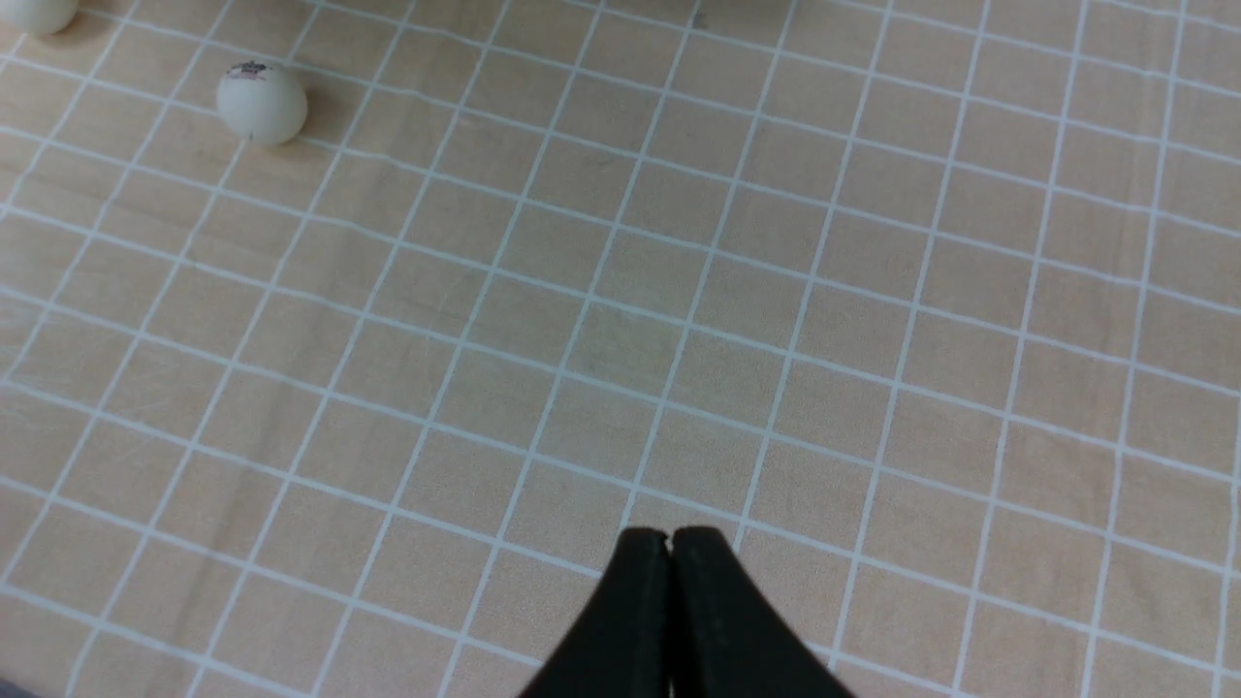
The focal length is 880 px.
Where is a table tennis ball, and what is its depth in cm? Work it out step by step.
Location: (260, 95)
Endpoints: (248, 138), (275, 66)
Size in the image = √((275 - 248)² + (138 - 66)²) = 77 px
Actual size ≈ 3.6 cm
Depth = focal length · actual size / size in the image = 880 · 3.6 / 77 = 41.1 cm
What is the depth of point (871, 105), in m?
0.44
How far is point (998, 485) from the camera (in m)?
0.38
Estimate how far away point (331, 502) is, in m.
0.38
